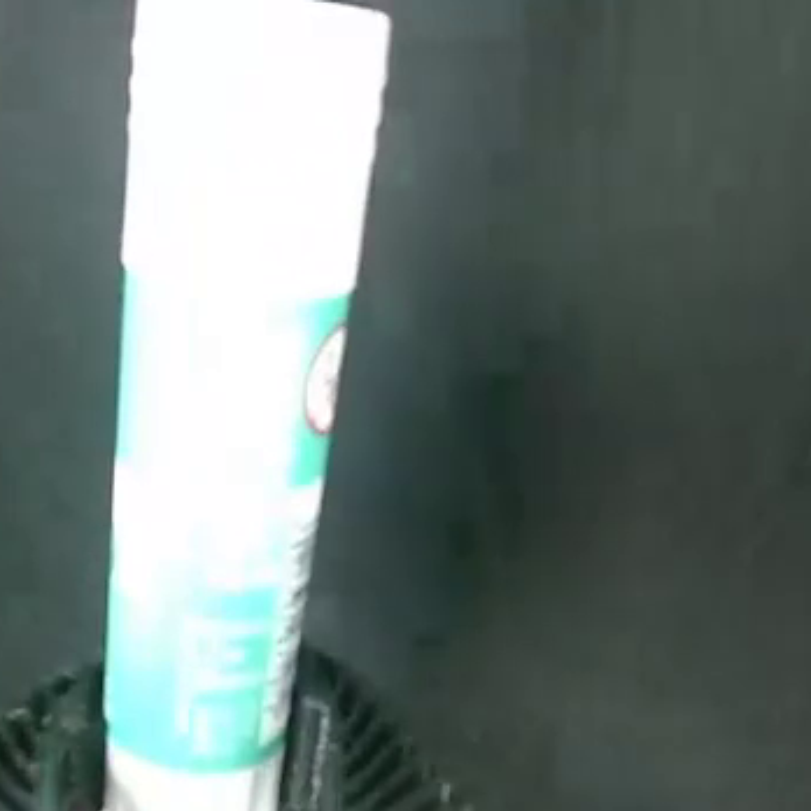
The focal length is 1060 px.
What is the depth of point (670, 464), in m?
0.161
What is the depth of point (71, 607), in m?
0.179
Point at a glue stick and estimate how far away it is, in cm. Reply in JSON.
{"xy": [255, 94], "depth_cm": 9.4}
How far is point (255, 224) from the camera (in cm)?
9.8
